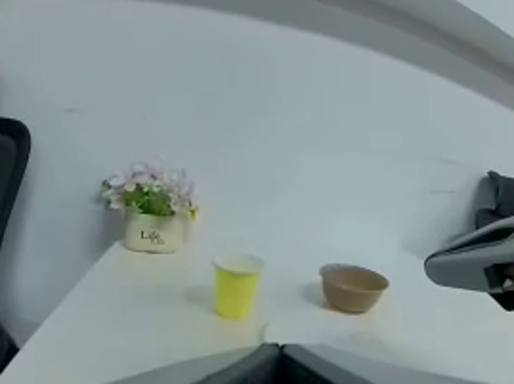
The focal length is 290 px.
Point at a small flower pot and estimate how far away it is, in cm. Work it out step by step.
Location: (153, 235)
Opposite edges: (125, 230), (184, 236)
Size in the image = √((184 - 125)² + (236 - 230)²) = 59 px
Real size ≈ 12.3 cm
Distance = focal length · real size / size in the image = 290 · 12.3 / 59 = 60.5 cm
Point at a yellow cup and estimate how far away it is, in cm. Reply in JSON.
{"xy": [230, 306], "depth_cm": 36.7}
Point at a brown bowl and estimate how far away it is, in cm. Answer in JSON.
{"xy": [344, 293], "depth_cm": 41.8}
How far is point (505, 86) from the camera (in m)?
0.877
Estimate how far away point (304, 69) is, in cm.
68.8
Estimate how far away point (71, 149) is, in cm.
58.4
